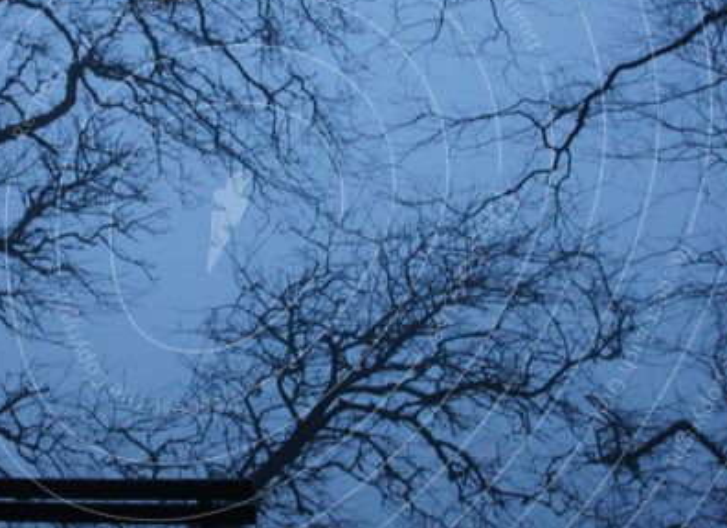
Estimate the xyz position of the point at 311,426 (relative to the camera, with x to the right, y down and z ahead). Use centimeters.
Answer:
(-33, 101, 714)

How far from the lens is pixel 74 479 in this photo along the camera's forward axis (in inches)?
245

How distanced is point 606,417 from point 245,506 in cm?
200

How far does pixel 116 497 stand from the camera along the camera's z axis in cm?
623

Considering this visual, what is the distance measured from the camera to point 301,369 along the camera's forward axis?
6920 mm

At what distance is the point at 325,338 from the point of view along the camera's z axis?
273 inches

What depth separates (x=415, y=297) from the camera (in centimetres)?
675

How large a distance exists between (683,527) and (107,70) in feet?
13.4

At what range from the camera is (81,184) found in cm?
664

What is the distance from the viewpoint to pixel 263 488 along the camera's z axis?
6.57 m

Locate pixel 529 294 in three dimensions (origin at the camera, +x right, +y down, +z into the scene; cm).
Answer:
(89, 17, 640)

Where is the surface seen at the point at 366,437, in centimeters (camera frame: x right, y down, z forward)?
(1, 109, 729)

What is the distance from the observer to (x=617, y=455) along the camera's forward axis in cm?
625

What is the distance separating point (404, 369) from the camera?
7.27 m
